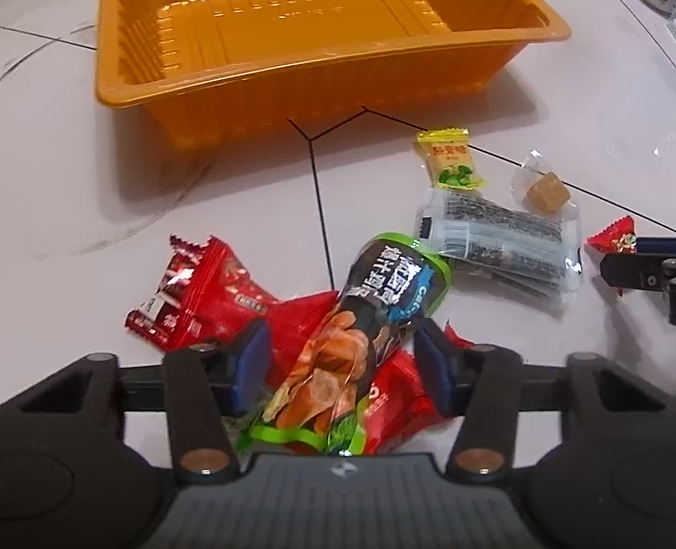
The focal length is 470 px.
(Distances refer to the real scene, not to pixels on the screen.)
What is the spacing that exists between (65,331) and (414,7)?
0.342 m

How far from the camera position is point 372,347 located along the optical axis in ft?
0.579

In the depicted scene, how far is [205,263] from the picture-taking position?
196 millimetres

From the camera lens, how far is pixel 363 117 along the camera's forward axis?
0.280 m

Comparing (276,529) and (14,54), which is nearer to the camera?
(276,529)

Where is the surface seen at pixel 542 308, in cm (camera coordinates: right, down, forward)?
(10.8, 2.0, 23.3)

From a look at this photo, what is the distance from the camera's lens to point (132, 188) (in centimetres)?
24.5

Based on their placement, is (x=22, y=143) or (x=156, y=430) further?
(x=22, y=143)

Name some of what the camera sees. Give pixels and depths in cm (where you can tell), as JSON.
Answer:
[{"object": "orange tray", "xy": [293, 80]}, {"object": "pale round tabletop", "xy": [575, 98], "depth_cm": 30.9}]

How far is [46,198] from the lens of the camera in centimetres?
23.7

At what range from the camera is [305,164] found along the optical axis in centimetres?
26.1

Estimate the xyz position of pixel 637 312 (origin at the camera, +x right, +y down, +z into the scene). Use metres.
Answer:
(0.176, 0.028, 0.235)

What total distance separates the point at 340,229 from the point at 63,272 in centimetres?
15.1

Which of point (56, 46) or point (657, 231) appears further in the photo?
point (56, 46)

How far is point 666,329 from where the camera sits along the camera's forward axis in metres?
0.231

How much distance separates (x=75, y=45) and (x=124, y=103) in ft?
0.632

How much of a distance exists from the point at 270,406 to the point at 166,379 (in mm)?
85

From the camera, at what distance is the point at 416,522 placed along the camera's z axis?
0.173 ft
